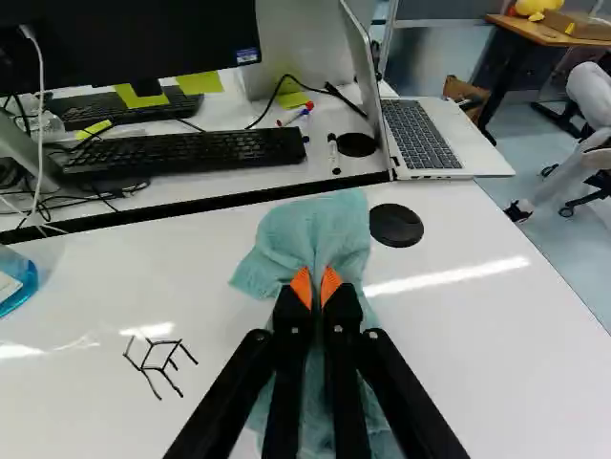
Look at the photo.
Camera-wise, the spot at pixel (348,411) or the table seen at (516,363), which is closer?
Answer:
spot at pixel (348,411)
the spot at pixel (498,201) vs the spot at pixel (257,158), which is further away
Answer:
spot at pixel (498,201)
How far into the scene is the spot at pixel (453,106), counting from the camera, in mm? Digits only.
Answer:
558
Along the viewing direction, how far away is the spot at pixel (492,275), in mm? Digits only.
Answer:
310
Find the distance between the table seen at (516,363) and the spot at pixel (257,158). [mm] Digits only.
Answer:
470
